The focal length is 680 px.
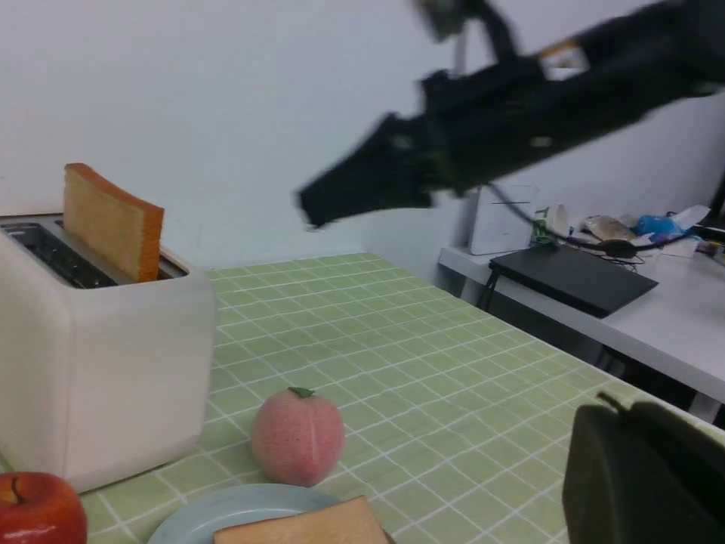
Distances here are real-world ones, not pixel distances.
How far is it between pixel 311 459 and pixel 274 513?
0.159 feet

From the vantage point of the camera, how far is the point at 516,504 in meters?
0.623

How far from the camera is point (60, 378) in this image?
1.405 ft

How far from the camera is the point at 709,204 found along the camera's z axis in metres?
2.676

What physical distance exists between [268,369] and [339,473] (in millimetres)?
185

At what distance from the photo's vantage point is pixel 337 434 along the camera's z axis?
0.553 m

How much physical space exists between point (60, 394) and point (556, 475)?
1.566 ft

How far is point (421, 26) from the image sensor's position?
109.4 centimetres

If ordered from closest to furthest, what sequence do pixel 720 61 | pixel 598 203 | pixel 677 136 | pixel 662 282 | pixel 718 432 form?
pixel 720 61 → pixel 718 432 → pixel 662 282 → pixel 598 203 → pixel 677 136

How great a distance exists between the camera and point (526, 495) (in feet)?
2.100

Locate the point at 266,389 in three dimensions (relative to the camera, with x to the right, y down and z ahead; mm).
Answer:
(-101, 123, 710)

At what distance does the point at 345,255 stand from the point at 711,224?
67.37 inches

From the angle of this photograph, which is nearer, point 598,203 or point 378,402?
point 378,402

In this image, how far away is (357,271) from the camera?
114.4 cm

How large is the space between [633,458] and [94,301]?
0.398 metres

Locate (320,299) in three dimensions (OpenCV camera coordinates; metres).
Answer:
(-0.061, 0.040, 0.988)

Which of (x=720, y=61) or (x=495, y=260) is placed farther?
(x=495, y=260)

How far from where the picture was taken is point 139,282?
0.486m

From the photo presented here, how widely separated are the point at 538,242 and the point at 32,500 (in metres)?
1.397

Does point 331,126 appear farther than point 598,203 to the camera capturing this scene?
No

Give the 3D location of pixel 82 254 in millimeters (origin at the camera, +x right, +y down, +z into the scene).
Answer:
(-210, -13, 511)

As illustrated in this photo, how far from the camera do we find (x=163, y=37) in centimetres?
78.7

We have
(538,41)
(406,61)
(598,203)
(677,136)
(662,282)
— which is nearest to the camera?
(406,61)
